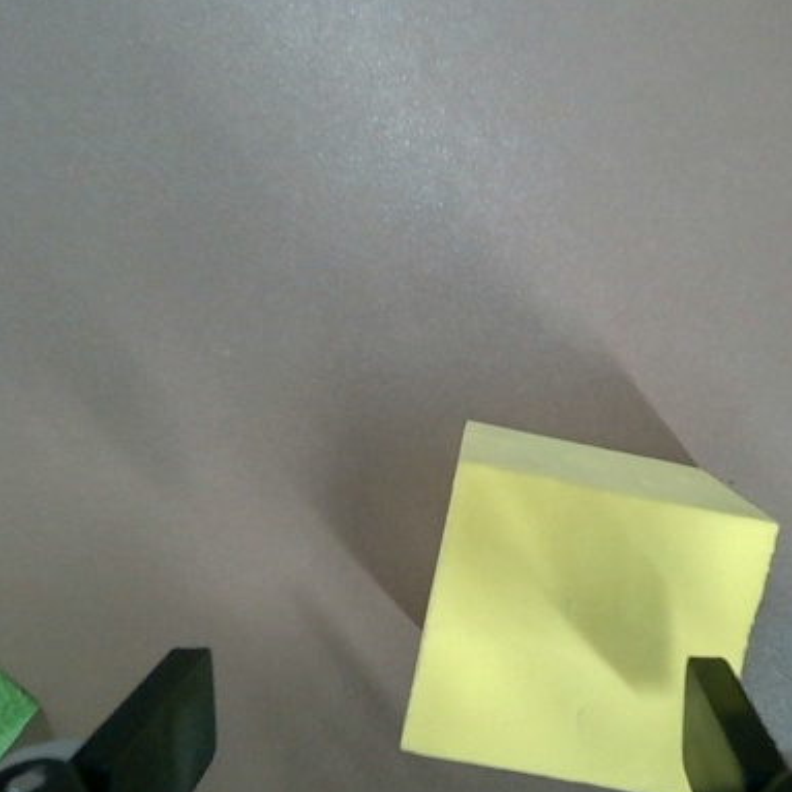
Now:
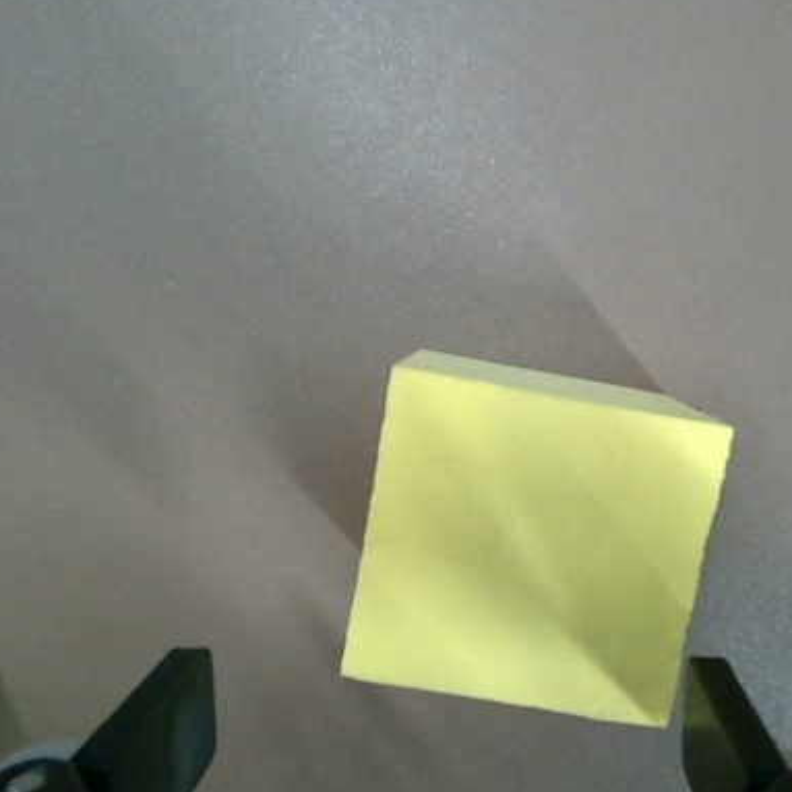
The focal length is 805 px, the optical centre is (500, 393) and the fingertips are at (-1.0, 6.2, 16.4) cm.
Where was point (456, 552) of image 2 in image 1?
[514, 633]
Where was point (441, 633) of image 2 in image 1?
[496, 712]
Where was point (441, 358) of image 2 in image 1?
[494, 435]
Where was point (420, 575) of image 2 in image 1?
[479, 656]
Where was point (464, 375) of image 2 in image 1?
[525, 462]
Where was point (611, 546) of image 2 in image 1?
[661, 630]
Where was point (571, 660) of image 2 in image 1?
[621, 740]
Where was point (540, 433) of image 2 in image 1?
[598, 522]
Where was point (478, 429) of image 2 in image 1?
[539, 517]
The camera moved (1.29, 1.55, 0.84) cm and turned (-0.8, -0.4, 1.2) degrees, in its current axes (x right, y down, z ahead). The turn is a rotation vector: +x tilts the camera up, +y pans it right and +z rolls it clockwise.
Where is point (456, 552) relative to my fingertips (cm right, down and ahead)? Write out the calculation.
In image 1: (514, 633)
Lens distortion: small
Without the rotation = (514, 633) rotated by (0.8, 0.4, -1.2) degrees = (524, 620)
Shift in x = 524 - 456 = 68 px
Pixels from centre = 524 - 500 = 24 px
Depth = (focal length · move right - pixels from centre · move ahead) / shift = (805 · 1.29 - 24 · 0.84) / 68 = (1038.45 - 20.16) / 68 = 1018.29 / 68 = 15.0 cm
Right of the camera = (x - centre x) · depth / focal length = (456 - 500) · 15.0 / 805 = -0.8 cm
Down from the camera = (y - centre y) · depth / focal length = (552 - 393) · 15.0 / 805 = 3.0 cm
Offset = (right, down, depth) - fingertips = (-0.8, 3.0, 15.0) - (-1.0, 6.2, 16.4) = (0.2, -3.2, -1.4) cm
Is that point where the fingertips would close? no
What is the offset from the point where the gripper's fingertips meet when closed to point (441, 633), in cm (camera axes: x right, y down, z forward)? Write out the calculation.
In image 1: (496, 712)
Lens distortion: small
Without the rotation = (496, 712) rotated by (0.8, 0.4, -1.2) degrees = (508, 699)
Shift in x = 508 - 441 = 67 px
Pixels from centre = 508 - 500 = 8 px
Depth = (focal length · move right - pixels from centre · move ahead) / shift = (805 · 1.29 - 8 · 0.84) / 67 = (1038.45 - 6.72) / 67 = 1031.73 / 67 = 15.4 cm
Right of the camera = (x - centre x) · depth / focal length = (441 - 500) · 15.4 / 805 = -1.1 cm
Down from the camera = (y - centre y) · depth / focal length = (633 - 393) · 15.4 / 805 = 4.6 cm
Offset = (right, down, depth) - fingertips = (-1.1, 4.6, 15.4) - (-1.0, 6.2, 16.4) = (-0.1, -1.6, -1.0) cm
Is that point where the fingertips would close? maybe
